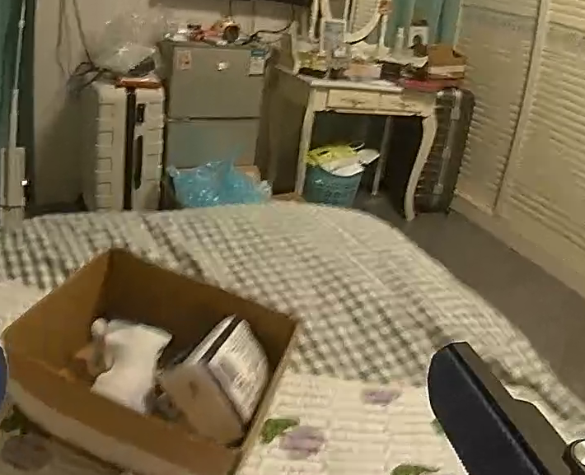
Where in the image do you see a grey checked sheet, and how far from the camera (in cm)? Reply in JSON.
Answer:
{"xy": [303, 267], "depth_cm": 73.5}

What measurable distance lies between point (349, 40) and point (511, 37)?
0.880 m

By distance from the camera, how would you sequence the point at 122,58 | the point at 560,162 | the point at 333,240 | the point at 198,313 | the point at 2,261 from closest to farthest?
the point at 198,313
the point at 2,261
the point at 333,240
the point at 122,58
the point at 560,162

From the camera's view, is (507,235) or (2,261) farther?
(507,235)

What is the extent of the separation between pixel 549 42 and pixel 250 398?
2.402 metres

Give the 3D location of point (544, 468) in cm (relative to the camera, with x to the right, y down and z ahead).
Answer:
(4.4, 3.9, 7.3)

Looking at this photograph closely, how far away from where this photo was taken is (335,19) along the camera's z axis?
2.308 metres

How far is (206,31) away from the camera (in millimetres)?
1952

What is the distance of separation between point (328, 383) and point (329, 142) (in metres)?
2.048

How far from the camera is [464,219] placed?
2.737 meters

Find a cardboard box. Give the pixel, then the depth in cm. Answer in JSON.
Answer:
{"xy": [130, 432], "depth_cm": 35.6}

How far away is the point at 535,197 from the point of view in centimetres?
236.5

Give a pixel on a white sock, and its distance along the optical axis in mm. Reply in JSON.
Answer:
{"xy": [130, 358], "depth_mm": 444}

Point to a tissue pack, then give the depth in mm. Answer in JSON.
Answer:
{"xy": [233, 370], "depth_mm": 430}

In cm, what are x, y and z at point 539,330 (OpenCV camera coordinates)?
(100.0, 38.5, 185.6)

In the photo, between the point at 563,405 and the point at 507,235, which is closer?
the point at 563,405

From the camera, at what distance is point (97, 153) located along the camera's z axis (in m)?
1.783

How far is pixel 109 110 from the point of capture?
5.602 ft

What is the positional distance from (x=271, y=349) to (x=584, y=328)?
1913mm

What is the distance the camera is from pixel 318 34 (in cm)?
228.7

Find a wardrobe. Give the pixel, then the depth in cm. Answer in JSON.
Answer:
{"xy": [583, 70], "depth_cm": 199.2}

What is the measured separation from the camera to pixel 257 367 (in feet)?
1.542

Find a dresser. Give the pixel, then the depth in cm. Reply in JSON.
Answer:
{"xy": [369, 103], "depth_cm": 220.6}
